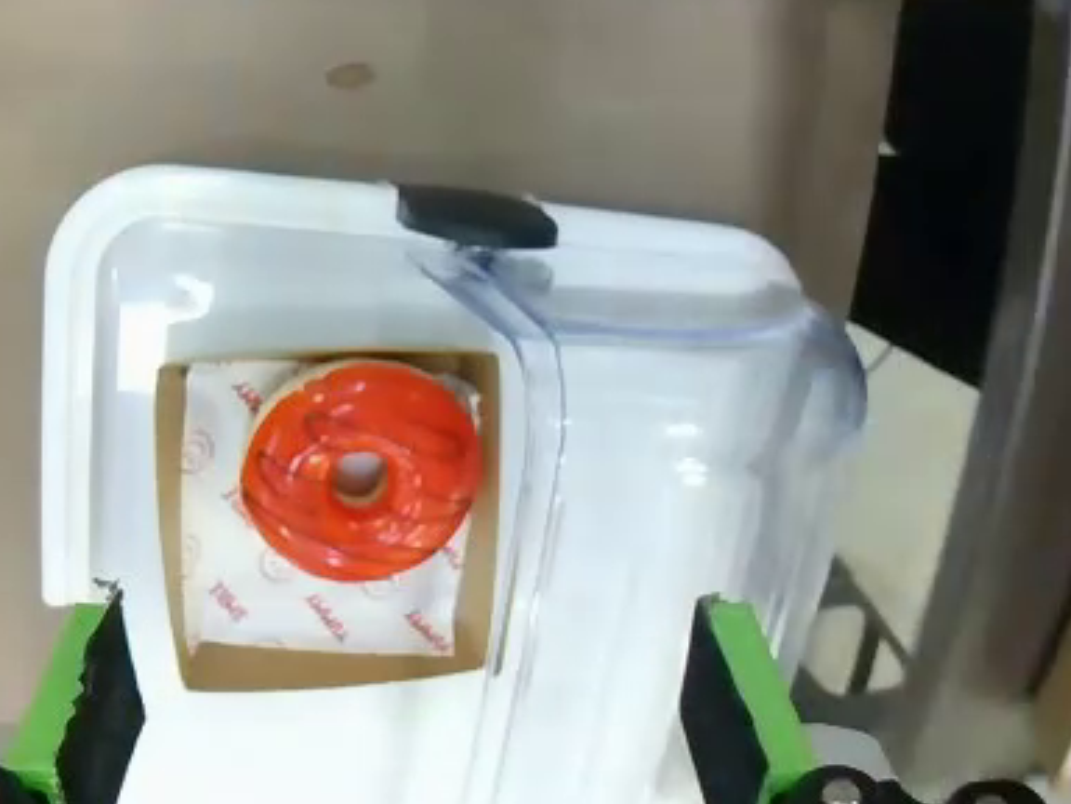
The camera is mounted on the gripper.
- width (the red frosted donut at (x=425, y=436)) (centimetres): 9.2
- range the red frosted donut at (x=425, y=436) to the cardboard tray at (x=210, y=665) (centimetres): 13.9
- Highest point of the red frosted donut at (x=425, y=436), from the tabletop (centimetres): 4.4
